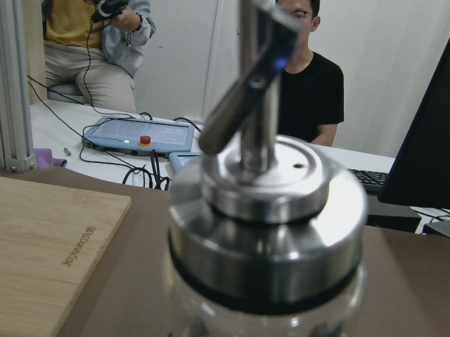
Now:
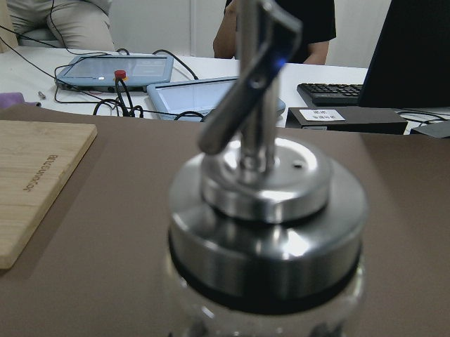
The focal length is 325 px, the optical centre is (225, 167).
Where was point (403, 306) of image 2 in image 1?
out of view
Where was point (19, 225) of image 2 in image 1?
[59, 304]
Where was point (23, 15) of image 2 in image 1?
[55, 71]
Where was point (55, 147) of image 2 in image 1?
[92, 218]
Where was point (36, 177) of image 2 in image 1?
[75, 251]
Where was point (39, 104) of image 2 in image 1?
[65, 161]
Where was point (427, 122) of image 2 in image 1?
[438, 218]
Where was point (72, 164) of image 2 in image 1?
[108, 238]
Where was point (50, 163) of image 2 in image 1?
[89, 235]
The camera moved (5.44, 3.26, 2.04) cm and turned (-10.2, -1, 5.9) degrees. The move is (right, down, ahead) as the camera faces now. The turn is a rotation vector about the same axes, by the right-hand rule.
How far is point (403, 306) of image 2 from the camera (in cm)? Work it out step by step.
In image 1: out of view, so can't triangulate
Depth by eye ≈ 27.5 cm
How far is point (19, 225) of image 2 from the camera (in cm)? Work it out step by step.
In image 1: (59, 304)
Lens distortion: small
Corrected for the turn = (59, 304) rotated by (10.2, 1, -5.9) degrees = (87, 254)
Disparity in x = 87 - 19 = 68 px
Pixels from centre = 87 - 225 = -138 px
Depth = (focal length * move right - pixels from centre * move ahead) / disparity = (325 * 5.44 - (-138) * 2.04) / 68 = (1768 - (-281.52)) / 68 = 2049.52 / 68 = 30.1 cm
